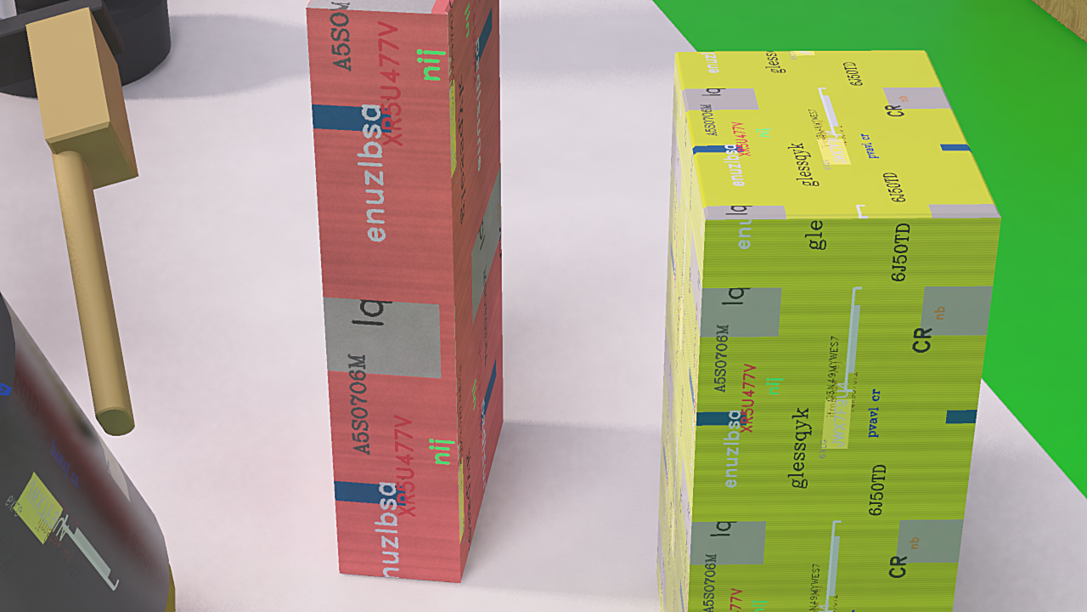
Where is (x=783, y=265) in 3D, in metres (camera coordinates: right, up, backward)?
(0.054, 0.009, -0.471)

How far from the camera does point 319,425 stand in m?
0.70

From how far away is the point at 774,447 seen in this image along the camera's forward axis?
495mm

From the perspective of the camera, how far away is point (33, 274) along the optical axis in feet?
2.61

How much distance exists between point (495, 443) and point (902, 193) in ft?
0.81

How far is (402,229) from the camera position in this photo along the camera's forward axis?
56.9 centimetres

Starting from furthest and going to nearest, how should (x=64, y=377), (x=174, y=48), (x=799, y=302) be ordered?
(x=174, y=48)
(x=64, y=377)
(x=799, y=302)

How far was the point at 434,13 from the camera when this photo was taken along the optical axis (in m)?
0.54

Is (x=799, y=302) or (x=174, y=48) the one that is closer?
(x=799, y=302)

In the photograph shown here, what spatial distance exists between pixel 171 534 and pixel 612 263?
0.23 m

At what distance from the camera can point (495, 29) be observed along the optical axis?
2.053ft

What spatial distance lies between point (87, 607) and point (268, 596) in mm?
121

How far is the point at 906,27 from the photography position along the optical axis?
273.4 cm

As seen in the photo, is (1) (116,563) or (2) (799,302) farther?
(1) (116,563)

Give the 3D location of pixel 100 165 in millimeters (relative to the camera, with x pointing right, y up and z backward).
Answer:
(-119, 38, -559)

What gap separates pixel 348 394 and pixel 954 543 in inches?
7.20

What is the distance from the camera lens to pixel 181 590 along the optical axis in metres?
0.62

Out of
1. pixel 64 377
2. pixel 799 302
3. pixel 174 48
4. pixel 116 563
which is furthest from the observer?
pixel 174 48

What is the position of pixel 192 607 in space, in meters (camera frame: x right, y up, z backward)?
(-0.104, -0.089, -0.618)

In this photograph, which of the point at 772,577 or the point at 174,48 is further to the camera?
the point at 174,48

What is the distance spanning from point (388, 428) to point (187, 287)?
209 millimetres

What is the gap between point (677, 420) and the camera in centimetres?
54.7

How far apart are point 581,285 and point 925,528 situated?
0.30 metres
